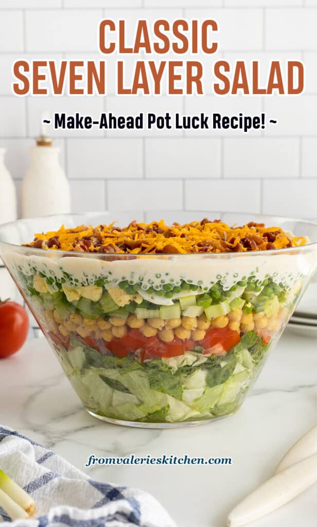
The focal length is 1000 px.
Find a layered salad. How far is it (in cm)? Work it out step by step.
Location: (162, 311)
Endpoints: (36, 315), (291, 309)
Size in the image = √((291 − 36)² + (315 − 309)²) = 255 px
Physical size ≈ 19.0 cm
Depth = focal length × physical size ÷ size in the image = 1000 × 19.0 ÷ 255 = 74.5 cm
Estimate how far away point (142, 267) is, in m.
0.709
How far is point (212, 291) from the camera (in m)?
0.723
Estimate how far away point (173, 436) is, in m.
0.763
